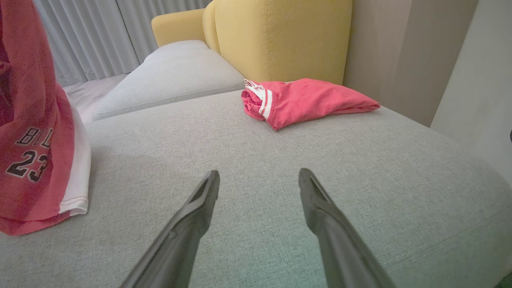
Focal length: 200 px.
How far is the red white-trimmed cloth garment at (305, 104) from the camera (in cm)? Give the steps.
Physical size ≈ 22.1 cm
Edge pixels: (244, 105), (378, 103)
Apparent size = √((378 - 244)² + (105 - 103)²) = 134 px
Distance = focal length × physical size / apparent size = 200 × 22.1 / 134 = 33.0 cm
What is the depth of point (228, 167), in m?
0.24
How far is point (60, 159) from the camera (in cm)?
21.7
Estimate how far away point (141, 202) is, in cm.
20.5
